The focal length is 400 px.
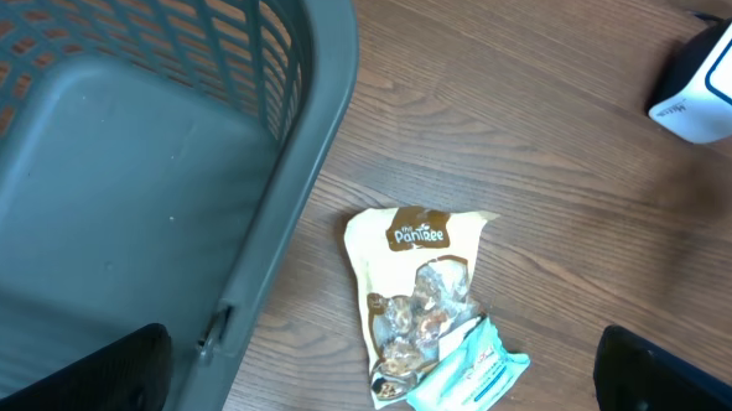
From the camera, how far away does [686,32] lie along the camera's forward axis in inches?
19.85

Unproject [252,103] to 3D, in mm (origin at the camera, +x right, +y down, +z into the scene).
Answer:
(-103, -93, 368)

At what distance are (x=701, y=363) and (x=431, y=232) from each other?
0.40m

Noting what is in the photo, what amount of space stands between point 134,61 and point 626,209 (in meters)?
0.56

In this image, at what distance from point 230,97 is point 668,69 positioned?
53.0cm

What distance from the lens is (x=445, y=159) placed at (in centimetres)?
45.4

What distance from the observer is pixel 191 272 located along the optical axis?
1.285 ft

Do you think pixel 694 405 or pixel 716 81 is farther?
pixel 716 81

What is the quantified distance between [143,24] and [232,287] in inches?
9.51

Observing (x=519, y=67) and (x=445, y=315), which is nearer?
(x=445, y=315)

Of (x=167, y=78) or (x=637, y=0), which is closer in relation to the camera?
(x=167, y=78)

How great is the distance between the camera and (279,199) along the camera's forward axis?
152 millimetres

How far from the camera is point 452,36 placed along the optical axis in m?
0.46

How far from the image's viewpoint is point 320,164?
15.8 centimetres

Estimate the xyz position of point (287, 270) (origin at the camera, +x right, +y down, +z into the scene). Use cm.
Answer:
(-8.1, 6.8, 42.4)

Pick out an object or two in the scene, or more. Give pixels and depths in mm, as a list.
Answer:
- grey basket (278, 166): 155 mm

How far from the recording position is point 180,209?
393mm

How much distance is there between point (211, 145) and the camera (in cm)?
39.9
